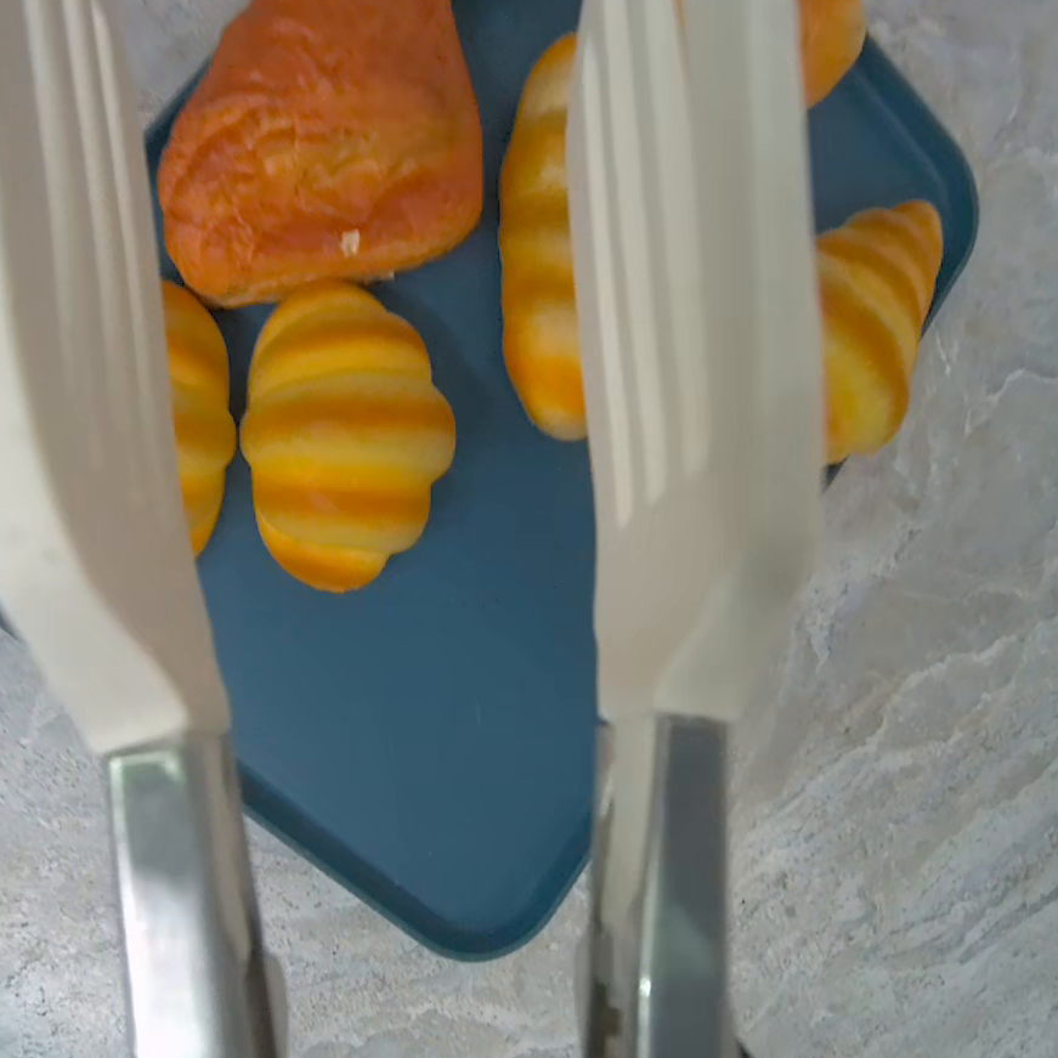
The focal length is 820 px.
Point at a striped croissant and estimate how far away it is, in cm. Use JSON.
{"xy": [350, 418], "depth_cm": 24.7}
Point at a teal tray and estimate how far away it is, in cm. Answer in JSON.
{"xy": [416, 691], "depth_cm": 30.0}
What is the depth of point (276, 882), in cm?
29.1
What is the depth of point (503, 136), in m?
0.307
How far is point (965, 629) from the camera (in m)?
0.372
